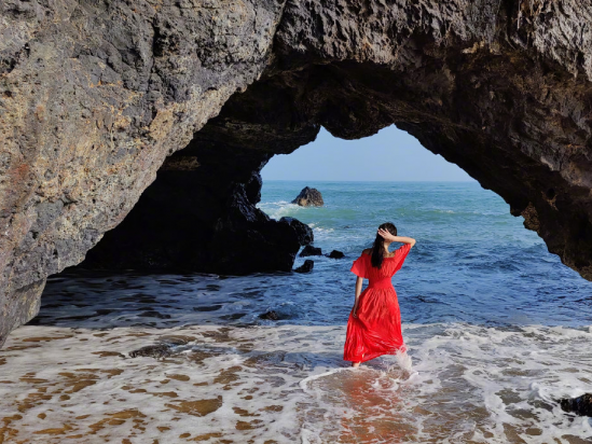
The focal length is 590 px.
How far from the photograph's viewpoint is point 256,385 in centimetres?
539

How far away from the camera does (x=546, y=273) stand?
13158mm

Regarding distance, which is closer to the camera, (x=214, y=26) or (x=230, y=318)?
(x=214, y=26)

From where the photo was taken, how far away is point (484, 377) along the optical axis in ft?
18.2

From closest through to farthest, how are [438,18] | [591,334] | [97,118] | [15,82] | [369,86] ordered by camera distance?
[15,82] < [97,118] < [438,18] < [369,86] < [591,334]

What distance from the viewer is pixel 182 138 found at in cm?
501

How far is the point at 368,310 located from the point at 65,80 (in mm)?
3571

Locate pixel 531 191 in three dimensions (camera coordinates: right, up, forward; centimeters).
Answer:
(305, 40, 741)

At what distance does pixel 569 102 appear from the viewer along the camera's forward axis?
20.0 ft

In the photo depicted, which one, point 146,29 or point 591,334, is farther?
point 591,334

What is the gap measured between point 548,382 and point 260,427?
2.86 m

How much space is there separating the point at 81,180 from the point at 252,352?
2.98 meters

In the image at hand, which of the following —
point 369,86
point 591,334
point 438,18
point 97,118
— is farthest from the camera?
point 591,334

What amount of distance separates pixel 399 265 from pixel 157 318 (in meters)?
3.71

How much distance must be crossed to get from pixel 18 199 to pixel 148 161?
118 centimetres

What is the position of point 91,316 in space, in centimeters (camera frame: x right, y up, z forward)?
(-275, -128, 822)

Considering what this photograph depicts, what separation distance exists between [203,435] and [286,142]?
20.9ft

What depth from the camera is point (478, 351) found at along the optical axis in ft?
21.3

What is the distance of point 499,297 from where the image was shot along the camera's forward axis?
10.0 m

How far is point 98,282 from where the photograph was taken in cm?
1081

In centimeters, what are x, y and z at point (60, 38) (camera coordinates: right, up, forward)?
(-143, 113, 379)

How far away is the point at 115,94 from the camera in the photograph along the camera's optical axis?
4.21 metres
